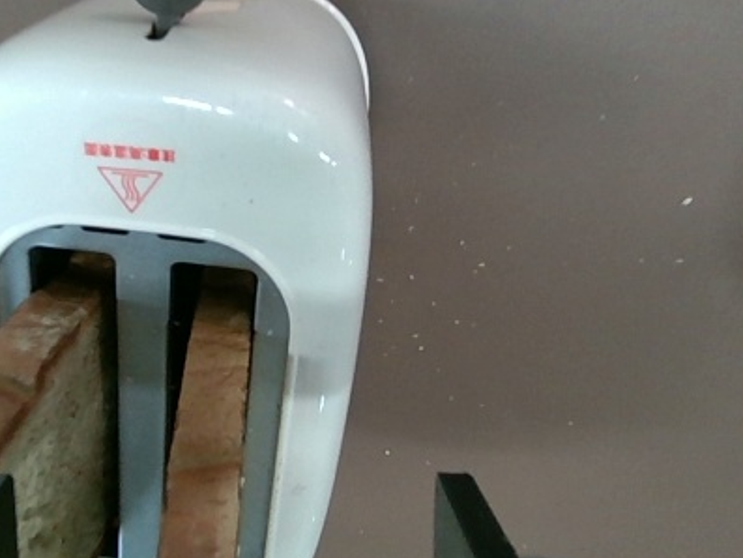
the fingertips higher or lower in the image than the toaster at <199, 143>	Lower.
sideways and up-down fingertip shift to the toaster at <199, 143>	0.9 cm left, 7.9 cm up.
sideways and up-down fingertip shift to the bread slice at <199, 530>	0.7 cm left, 1.0 cm down.
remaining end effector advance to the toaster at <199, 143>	2.9 cm.
